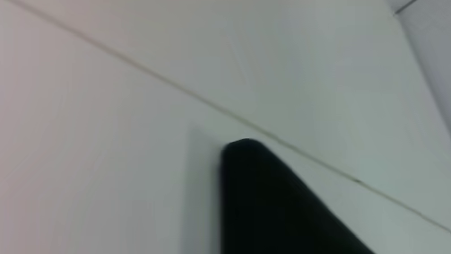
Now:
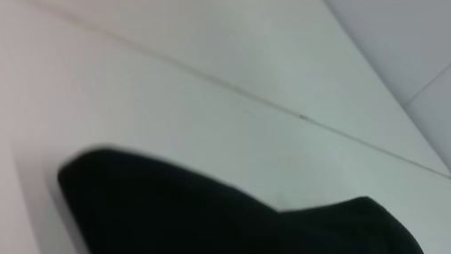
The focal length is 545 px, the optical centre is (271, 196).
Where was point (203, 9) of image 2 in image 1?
[279, 47]
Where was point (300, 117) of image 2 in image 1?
[354, 182]
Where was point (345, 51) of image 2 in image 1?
[418, 96]
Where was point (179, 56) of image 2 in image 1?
[240, 109]
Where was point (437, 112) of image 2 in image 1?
out of view
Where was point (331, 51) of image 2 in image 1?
[403, 97]
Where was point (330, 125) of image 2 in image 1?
[384, 192]
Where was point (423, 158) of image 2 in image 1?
out of view
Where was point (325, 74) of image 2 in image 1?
[391, 127]
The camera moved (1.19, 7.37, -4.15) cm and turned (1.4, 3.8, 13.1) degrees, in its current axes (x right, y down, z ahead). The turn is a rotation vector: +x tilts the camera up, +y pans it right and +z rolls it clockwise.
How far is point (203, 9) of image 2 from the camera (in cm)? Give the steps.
Match in image 1: (279, 47)
Lens distortion: small
Without the rotation = (279, 47) rotated by (-1.4, -3.8, -13.1) degrees = (211, 67)
Shift in y = 67 − 9 = 58 px
Pixels from centre = 67 − 196 = -129 px
Depth = (focal length × move down − pixels from centre × move ahead) / shift = (545 × 7.37 − (-129) × (-4.15)) / 58 = (4016.65 − 535.35) / 58 = 3481.3 / 58 = 60.0 cm
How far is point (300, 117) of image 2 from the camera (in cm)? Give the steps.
Match in image 1: (354, 182)
Lens distortion: small
Without the rotation = (354, 182) rotated by (-1.4, -3.8, -13.1) degrees = (314, 181)
Shift in y = 181 − 117 = 64 px
Pixels from centre = 181 − 196 = -15 px
Depth = (focal length × move down − pixels from centre × move ahead) / shift = (545 × 7.37 − (-15) × (-4.15)) / 64 = (4016.65 − 62.25) / 64 = 3954.4 / 64 = 61.8 cm
